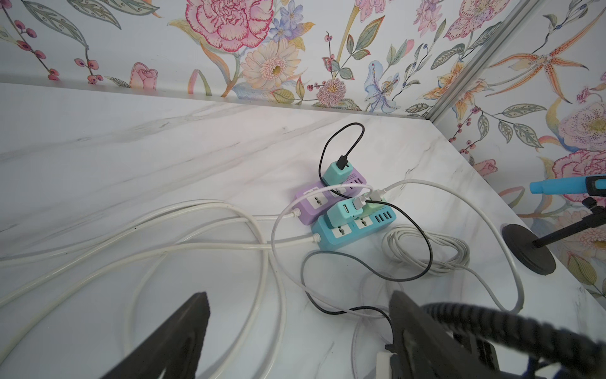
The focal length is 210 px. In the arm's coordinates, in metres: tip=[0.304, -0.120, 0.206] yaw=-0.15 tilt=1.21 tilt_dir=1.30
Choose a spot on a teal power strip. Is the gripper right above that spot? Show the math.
Teal power strip: at (335, 237)
Where the gripper would land: (247, 351)
Error right in the image ~ 0.108 m
Error up in the image ~ 0.132 m
Image right, in the arm's axes = (cos(yaw), sin(yaw)) = (cos(-0.15), sin(-0.15)) = (0.989, -0.149)
Image up, in the arm's axes = (-sin(yaw), cos(yaw)) = (0.149, 0.989)
Move = error right * image right + error up * image up = 0.108 * (0.989, -0.149) + 0.132 * (0.149, 0.989) = (0.126, 0.114) m
Target = tip + move = (0.304, -0.120) + (0.126, 0.114) = (0.430, -0.006) m
Distance to move = sqrt(0.126**2 + 0.114**2) = 0.170 m
Lined up (within 0.02 m)? 0.170 >= 0.02, so no
